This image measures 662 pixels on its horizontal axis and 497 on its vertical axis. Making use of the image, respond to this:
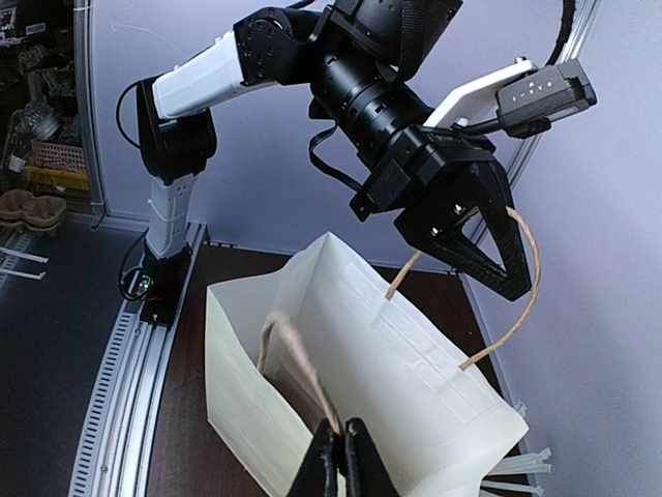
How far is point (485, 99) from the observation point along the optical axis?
17.1 cm

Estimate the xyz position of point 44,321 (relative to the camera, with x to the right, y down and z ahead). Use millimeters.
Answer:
(-591, 153, 531)

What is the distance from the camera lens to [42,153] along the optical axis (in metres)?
0.74

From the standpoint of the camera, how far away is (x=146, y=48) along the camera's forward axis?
21.71 inches

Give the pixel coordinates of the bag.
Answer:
[362,362]

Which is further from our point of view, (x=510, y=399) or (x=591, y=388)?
(x=510, y=399)

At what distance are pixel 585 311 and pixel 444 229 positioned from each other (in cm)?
55.2

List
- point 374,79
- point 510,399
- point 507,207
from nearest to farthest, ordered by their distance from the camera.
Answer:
1. point 507,207
2. point 374,79
3. point 510,399

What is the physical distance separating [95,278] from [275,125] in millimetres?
518

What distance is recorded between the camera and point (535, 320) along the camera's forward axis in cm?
67.7

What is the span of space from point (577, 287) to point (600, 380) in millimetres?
189

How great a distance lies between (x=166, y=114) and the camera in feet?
1.21

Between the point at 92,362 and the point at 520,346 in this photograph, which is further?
the point at 520,346

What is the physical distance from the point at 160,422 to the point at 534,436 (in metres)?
0.73

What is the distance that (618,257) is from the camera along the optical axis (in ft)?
1.60

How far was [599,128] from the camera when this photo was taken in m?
0.54

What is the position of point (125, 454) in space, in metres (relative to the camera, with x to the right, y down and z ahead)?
(-0.337, 0.332, 0.423)

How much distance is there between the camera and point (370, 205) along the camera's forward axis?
19.6 centimetres
